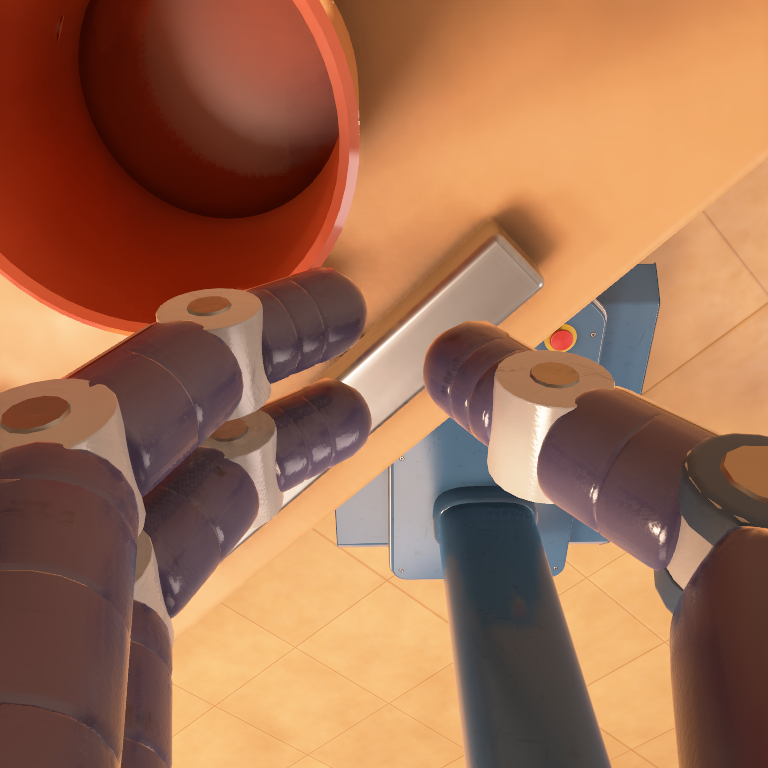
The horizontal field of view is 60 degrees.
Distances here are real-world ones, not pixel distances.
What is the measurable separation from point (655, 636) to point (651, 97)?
179.9cm

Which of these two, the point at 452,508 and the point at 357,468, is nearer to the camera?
the point at 357,468

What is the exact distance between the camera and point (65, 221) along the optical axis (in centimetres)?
17.0

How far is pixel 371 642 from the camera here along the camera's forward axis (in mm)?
1724

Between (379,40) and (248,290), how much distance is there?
0.405ft

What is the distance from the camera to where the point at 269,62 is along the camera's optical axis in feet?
0.640

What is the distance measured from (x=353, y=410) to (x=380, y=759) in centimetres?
217.4

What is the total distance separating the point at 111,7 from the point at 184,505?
159 millimetres

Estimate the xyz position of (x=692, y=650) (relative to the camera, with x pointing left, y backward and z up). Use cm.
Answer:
(-3.1, -6.7, -2.7)

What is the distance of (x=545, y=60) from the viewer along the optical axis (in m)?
0.201

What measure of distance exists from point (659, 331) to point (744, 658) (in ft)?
4.325

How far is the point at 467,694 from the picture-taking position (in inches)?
31.85

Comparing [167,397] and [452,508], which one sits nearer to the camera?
[167,397]

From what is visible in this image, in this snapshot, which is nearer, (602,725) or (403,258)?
(403,258)

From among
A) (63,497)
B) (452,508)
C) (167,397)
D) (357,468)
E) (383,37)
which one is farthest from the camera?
(452,508)

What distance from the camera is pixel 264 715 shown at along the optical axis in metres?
1.876

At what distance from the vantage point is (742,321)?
1268 millimetres

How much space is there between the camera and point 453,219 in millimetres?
225

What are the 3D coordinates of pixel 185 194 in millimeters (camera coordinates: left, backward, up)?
(64, -214, 61)

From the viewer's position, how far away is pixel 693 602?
0.071 m

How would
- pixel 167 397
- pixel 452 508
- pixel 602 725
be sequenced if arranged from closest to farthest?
pixel 167 397 < pixel 452 508 < pixel 602 725

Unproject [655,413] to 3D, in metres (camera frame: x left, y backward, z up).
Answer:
(-0.039, -0.095, -0.004)

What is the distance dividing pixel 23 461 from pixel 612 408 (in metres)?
0.074
